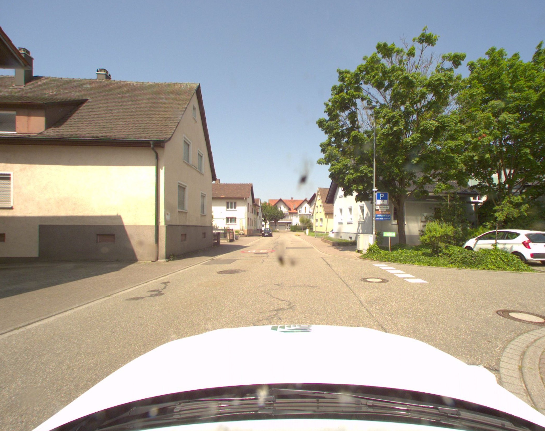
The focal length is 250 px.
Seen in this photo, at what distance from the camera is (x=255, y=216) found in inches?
2385

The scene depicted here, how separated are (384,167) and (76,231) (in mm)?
15091

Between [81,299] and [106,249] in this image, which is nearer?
[81,299]

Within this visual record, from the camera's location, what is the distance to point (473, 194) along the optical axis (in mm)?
19921

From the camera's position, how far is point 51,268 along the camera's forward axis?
9.68 metres

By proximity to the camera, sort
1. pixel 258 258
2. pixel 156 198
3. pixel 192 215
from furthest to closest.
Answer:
pixel 192 215 > pixel 258 258 > pixel 156 198

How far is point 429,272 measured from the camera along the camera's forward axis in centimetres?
817

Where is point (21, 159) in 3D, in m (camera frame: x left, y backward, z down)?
(11.04, -12.15, -2.40)

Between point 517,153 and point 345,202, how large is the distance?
13.8 meters

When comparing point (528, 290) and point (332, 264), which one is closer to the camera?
point (528, 290)

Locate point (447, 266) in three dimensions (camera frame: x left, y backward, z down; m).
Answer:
(-6.84, -9.41, 1.94)

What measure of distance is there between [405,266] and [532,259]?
5.22m

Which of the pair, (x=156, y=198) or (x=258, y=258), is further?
(x=258, y=258)

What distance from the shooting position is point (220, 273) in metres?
8.92

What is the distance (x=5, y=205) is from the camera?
12.2 m

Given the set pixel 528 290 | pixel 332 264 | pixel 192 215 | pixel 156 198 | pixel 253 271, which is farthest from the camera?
pixel 192 215

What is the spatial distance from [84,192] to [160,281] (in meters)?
7.18

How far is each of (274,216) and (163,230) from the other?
59.6 meters

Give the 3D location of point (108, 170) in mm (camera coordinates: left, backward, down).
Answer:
(7317, -12096, -1988)

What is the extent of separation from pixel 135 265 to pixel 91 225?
3.46 m

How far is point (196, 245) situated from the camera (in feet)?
53.3

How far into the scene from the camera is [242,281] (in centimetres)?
742

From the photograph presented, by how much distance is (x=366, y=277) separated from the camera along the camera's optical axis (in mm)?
7634
